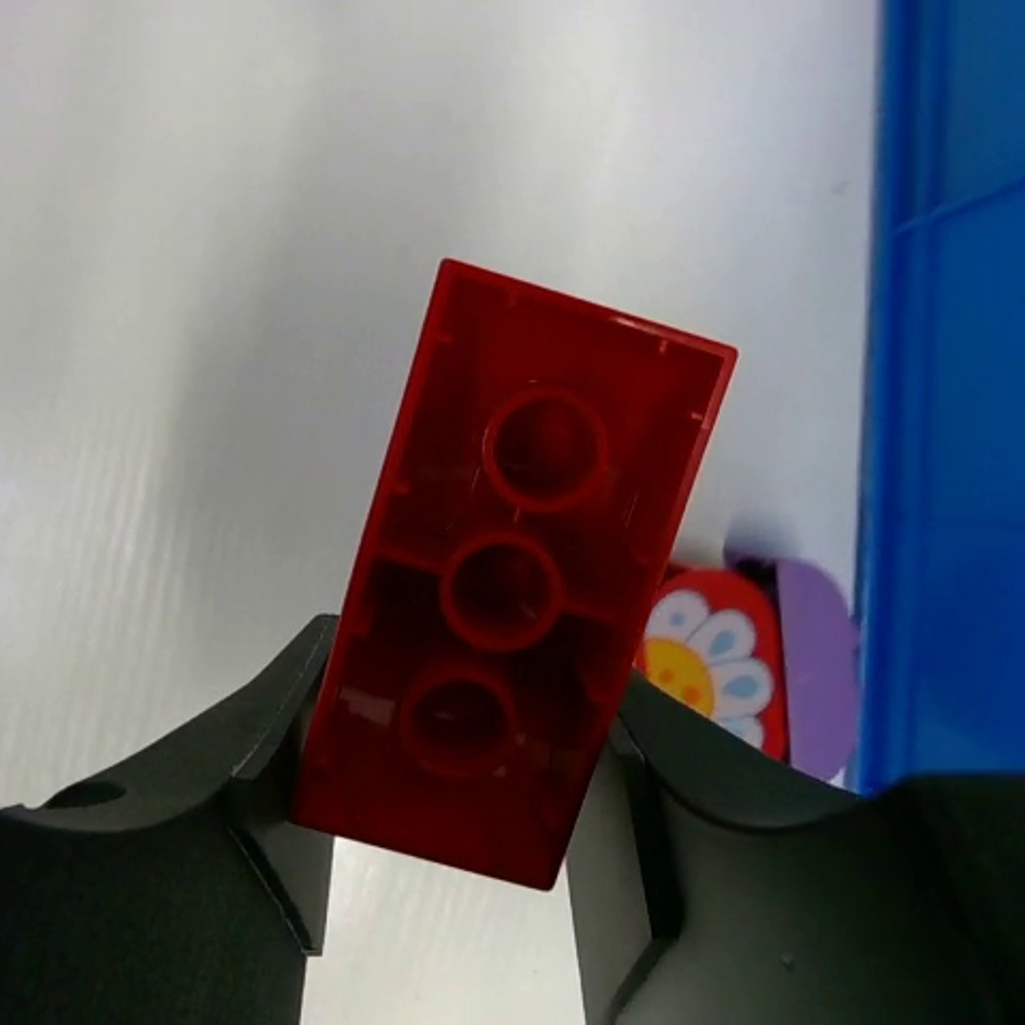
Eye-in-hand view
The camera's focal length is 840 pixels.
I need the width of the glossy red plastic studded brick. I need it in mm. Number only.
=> 31
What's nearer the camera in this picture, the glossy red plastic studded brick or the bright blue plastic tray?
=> glossy red plastic studded brick
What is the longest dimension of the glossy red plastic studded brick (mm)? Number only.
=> 62
